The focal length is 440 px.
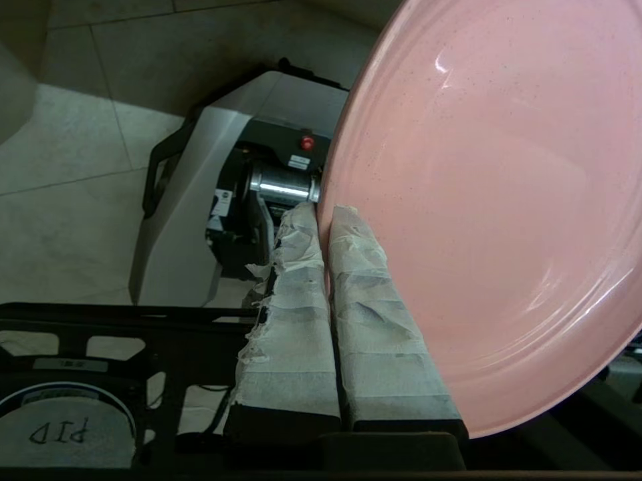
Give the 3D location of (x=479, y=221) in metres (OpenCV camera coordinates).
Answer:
(0.067, -0.008, 0.191)

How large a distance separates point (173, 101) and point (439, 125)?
94.9 centimetres

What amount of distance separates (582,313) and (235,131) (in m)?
0.711

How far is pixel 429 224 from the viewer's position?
0.593ft

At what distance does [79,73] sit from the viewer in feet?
2.948

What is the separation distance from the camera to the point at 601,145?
0.199m

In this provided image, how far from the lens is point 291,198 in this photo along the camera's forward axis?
36.68 inches

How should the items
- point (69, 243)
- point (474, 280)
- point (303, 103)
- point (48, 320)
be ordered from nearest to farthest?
point (474, 280), point (48, 320), point (303, 103), point (69, 243)

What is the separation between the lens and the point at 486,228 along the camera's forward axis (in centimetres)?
19.3

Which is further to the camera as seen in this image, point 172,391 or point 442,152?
point 172,391

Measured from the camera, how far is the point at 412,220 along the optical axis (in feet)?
0.576

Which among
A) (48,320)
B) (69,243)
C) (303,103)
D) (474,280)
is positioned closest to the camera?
(474,280)

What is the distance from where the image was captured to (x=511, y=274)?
0.205 meters

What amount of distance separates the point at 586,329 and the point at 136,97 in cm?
99.4

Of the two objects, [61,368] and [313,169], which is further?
[313,169]

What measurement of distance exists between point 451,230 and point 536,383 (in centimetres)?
8.5

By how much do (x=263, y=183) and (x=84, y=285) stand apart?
0.620m

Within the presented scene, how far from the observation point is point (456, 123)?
169 millimetres

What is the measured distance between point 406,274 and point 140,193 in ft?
3.339

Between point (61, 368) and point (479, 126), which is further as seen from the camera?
point (61, 368)

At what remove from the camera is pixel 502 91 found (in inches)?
6.74

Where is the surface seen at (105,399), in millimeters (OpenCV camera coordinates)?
(-146, 109, 282)

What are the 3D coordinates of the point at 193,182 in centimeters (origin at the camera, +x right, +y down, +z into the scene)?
(-25.0, -11.5, 83.6)
